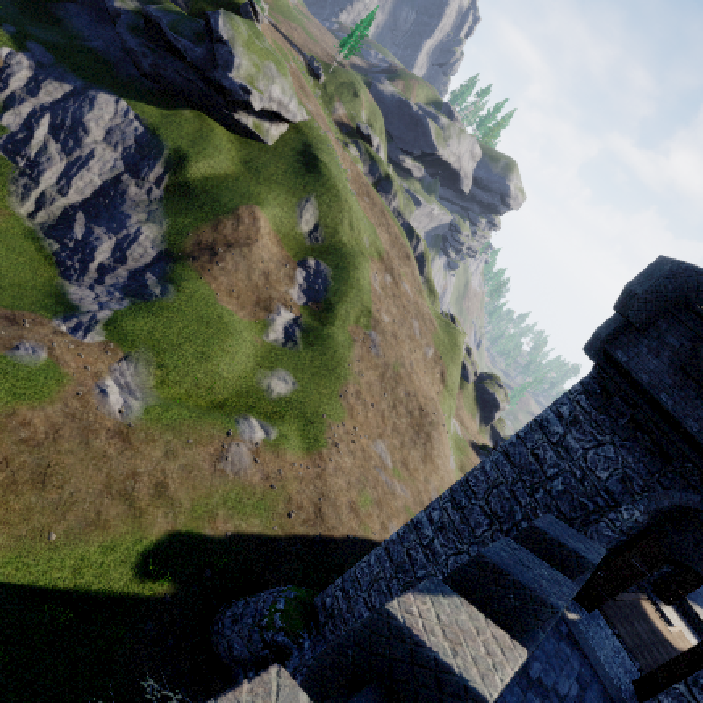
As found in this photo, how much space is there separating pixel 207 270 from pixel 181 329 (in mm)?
6797

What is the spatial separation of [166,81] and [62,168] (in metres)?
12.1

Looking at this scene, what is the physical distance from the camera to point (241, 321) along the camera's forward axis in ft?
108

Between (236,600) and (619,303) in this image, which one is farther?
(236,600)

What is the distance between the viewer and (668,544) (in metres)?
12.7

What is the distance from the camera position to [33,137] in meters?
34.1

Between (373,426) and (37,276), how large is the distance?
21.9m

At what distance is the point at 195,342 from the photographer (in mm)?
28983

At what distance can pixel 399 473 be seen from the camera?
109 ft

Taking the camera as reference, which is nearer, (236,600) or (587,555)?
(587,555)

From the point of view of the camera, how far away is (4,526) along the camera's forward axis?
1643 cm

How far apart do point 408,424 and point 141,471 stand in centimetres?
2052

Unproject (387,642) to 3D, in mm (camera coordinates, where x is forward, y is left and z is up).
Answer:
(5677, -383, -3052)

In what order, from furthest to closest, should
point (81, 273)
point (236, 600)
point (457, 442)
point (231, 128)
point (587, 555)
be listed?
point (457, 442), point (231, 128), point (81, 273), point (236, 600), point (587, 555)

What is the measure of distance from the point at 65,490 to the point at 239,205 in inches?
1024

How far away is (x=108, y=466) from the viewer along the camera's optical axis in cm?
2021

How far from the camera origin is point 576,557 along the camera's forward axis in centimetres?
1018

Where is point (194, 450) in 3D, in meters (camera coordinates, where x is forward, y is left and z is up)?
(23.34, 6.99, -4.31)

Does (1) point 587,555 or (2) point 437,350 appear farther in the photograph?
(2) point 437,350

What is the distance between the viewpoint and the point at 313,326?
3704 centimetres

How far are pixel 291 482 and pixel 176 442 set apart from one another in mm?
5833

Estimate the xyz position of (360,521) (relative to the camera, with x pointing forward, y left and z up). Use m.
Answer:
(26.64, -0.44, -8.46)

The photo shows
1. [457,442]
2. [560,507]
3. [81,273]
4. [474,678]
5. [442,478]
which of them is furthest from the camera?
[457,442]
